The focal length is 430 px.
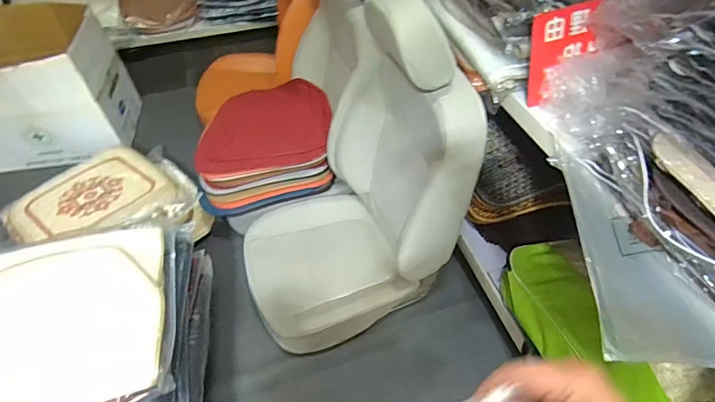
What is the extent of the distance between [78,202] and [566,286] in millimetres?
1617

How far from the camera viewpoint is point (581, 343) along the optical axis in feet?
3.249

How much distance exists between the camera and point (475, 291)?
135.8 cm

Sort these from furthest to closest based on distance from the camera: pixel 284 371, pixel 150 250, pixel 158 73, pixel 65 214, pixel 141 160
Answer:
1. pixel 158 73
2. pixel 141 160
3. pixel 65 214
4. pixel 284 371
5. pixel 150 250

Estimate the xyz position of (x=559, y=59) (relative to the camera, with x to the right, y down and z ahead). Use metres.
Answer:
(0.427, -0.298, 0.896)

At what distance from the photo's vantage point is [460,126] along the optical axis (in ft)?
3.229

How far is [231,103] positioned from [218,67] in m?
0.395

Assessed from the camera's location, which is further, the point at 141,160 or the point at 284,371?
the point at 141,160

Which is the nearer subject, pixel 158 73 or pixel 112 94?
pixel 112 94

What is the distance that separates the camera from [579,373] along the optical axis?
25.2cm

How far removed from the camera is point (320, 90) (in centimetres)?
170.9

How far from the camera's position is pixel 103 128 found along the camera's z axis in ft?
5.989

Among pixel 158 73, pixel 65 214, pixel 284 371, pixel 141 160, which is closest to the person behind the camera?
pixel 284 371

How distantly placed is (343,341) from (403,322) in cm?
19.5

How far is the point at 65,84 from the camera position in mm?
1658

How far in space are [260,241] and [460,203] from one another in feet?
2.074

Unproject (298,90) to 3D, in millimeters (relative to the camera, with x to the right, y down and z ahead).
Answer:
(-225, -426, 1684)

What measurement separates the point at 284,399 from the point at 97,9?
212.2cm

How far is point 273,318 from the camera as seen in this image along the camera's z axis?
129.3 centimetres

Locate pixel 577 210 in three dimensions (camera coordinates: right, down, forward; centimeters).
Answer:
(42.2, 1.8, 81.0)

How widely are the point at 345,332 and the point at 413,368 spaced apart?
23.2 cm

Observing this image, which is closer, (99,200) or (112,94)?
(99,200)

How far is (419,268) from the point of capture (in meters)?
1.188
